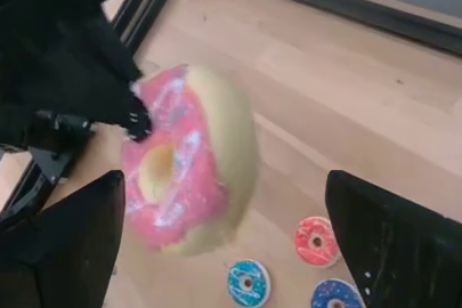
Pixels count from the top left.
**Question:** How far away is the donut from the hand's fingertips? [cm]
**Answer:** Something like 2.8 cm.

